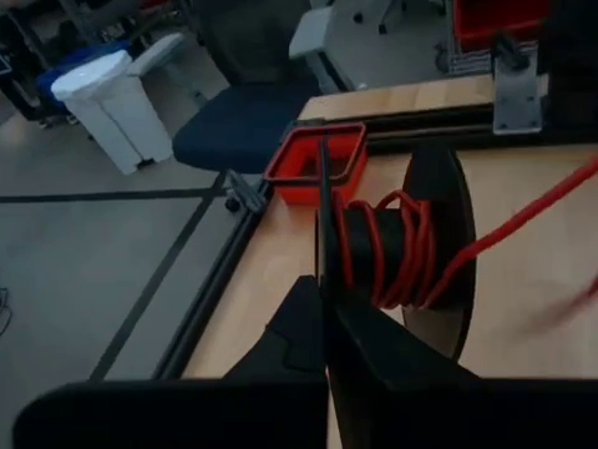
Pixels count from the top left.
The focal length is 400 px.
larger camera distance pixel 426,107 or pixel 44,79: Pixel 44,79
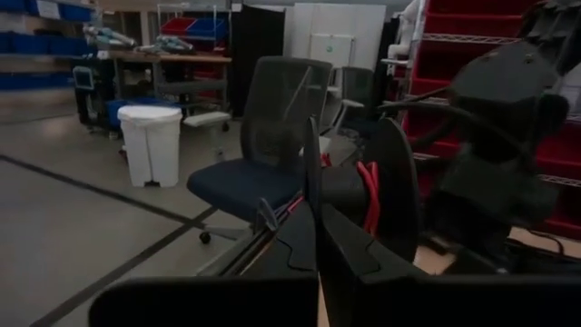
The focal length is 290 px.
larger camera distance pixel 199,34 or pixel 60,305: Pixel 199,34
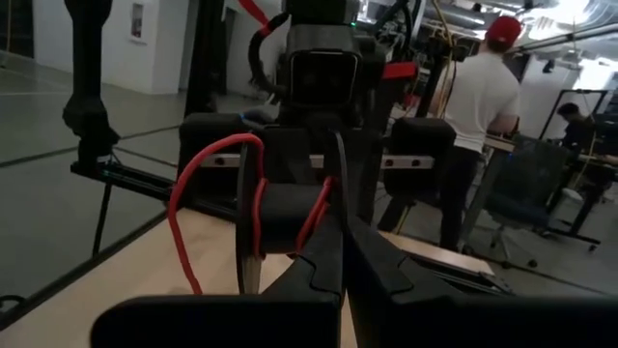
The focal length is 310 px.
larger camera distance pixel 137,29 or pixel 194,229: Pixel 137,29
